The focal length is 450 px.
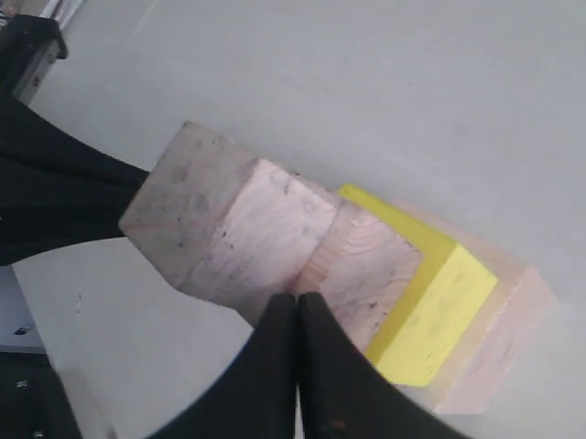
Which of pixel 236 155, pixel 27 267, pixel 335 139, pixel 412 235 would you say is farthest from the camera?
pixel 27 267

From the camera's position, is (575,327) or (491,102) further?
(491,102)

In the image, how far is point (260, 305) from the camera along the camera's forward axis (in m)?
0.13

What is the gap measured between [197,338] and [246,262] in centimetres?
32.1

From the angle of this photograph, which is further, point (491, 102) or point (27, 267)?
point (27, 267)

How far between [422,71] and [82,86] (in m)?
0.65

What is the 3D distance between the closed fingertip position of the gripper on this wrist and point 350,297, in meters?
0.03

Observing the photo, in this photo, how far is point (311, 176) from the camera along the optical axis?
1.323 feet

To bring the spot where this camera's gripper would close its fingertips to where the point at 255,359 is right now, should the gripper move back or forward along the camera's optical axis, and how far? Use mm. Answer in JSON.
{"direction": "back", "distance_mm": 38}

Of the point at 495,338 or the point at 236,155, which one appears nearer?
the point at 236,155

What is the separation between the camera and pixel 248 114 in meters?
0.49

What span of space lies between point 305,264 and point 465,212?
0.678ft

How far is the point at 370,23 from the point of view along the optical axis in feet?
1.40

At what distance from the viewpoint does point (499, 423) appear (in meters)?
0.25

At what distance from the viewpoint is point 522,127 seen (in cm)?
30.6

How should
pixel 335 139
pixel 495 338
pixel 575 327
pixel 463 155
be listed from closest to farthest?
pixel 495 338, pixel 575 327, pixel 463 155, pixel 335 139

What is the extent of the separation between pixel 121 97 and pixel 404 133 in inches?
19.63

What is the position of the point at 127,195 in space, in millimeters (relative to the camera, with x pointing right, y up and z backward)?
(-56, 2, -154)

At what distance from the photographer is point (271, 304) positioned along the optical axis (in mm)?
107

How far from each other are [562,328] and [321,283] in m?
0.19

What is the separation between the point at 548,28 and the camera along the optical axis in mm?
318

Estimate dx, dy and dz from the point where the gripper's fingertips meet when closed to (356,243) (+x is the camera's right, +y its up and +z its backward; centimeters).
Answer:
(1.8, 2.1, -1.7)

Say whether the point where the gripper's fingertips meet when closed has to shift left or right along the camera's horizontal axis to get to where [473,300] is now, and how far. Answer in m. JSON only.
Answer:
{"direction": "right", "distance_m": 0.077}

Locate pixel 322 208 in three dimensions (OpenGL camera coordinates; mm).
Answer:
(9, -2, -133)

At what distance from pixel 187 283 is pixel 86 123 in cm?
70.9

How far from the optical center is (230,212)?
4.42 inches

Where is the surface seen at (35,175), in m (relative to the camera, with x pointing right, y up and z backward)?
(-0.080, 0.008, -0.142)
